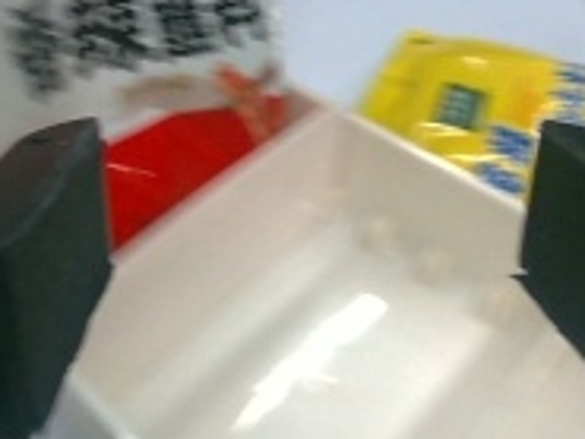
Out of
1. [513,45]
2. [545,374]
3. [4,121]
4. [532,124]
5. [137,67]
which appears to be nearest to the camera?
[4,121]

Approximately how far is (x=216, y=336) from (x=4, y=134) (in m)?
0.104

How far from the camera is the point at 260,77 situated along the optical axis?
0.250 meters

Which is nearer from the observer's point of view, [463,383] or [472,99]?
[463,383]

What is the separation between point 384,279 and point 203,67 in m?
0.102

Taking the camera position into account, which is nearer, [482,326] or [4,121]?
[4,121]

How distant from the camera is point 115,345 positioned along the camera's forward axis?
0.219m

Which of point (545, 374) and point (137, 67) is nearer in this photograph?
point (137, 67)

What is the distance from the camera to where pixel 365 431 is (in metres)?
0.221

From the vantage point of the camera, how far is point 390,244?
26.3cm

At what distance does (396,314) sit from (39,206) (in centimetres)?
18.7

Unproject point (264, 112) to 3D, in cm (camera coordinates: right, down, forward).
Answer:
(-1.1, -4.0, 25.5)

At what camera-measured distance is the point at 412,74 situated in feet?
1.090

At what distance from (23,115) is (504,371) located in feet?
0.568

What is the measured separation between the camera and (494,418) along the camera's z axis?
224mm

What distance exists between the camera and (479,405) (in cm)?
22.6

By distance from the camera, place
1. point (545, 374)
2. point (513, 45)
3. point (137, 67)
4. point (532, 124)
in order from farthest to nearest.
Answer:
1. point (513, 45)
2. point (532, 124)
3. point (545, 374)
4. point (137, 67)

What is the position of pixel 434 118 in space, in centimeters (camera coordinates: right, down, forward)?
(6.3, -4.5, 30.5)

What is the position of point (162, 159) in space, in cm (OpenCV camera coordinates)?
(-4.4, -2.0, 23.0)

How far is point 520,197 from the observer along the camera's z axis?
281 millimetres

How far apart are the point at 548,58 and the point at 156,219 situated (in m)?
0.215

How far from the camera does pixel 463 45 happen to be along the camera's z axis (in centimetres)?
35.5

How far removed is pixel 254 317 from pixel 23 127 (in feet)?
0.351
